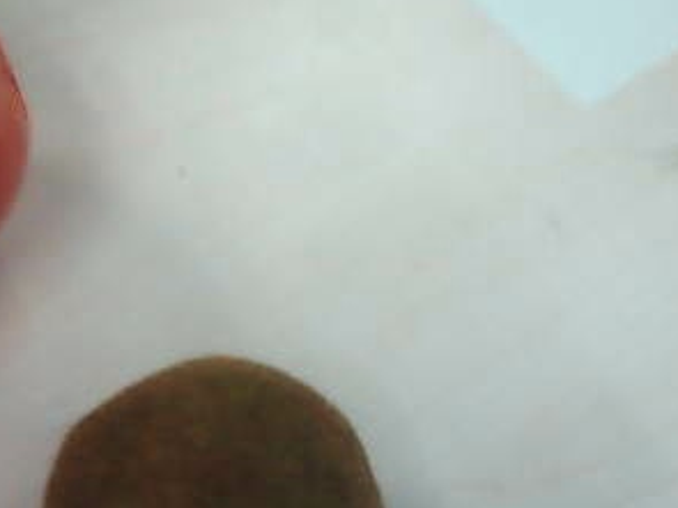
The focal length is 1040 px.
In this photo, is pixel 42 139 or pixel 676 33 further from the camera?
pixel 676 33

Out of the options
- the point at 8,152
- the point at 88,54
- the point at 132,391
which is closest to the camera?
the point at 132,391

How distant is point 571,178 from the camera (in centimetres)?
27.6

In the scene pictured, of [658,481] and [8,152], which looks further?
[658,481]

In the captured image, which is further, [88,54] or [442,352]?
[88,54]

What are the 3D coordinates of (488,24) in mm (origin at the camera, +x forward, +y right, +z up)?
(306, 44, 68)

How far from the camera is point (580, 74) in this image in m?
0.299

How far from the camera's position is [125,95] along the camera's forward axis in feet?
0.896

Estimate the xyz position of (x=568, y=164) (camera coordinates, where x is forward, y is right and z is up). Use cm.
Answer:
(27.9, 6.2, 2.4)

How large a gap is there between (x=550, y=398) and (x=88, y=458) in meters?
0.109

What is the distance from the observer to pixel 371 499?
0.583 ft

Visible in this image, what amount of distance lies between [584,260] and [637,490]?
62 mm

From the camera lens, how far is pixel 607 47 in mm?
307

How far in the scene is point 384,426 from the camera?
22.9 centimetres

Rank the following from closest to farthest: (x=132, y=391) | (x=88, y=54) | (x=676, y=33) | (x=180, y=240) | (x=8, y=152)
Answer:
(x=132, y=391), (x=8, y=152), (x=180, y=240), (x=88, y=54), (x=676, y=33)

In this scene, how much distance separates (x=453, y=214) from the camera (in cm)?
26.4

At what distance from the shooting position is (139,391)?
0.183 m

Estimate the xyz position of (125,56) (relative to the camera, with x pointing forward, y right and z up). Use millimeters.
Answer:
(281, -55, 52)

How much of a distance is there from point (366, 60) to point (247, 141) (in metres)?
0.045

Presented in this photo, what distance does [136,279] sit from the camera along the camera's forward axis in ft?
0.795

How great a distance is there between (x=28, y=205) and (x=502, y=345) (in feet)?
0.377

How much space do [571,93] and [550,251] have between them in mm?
57
